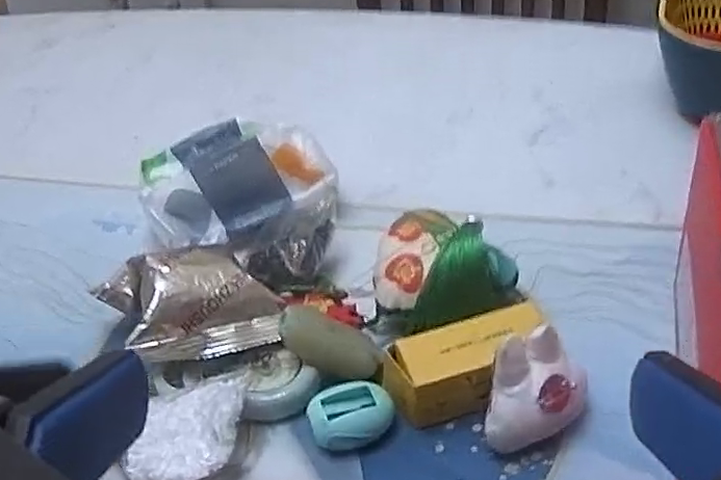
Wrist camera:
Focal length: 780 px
Question: If a laser pointer held at the green tasselled ornament put its dot on the brown foil packet seen at (194, 300), in which direction across the image was it shining, left or right?
Answer: left

Question: Which side of the photo is the brown foil packet seen at (194, 300) not on, left or right?
Answer: right

Question: In a 1x2 grid whose cells are indexed by increasing x, which cell contains the white-pink plush, column 1 or column 0?
Answer: column 1

Question: Trimming one side off the image so that the white-pink plush is cut out, which side goes, the left or right?
Answer: right

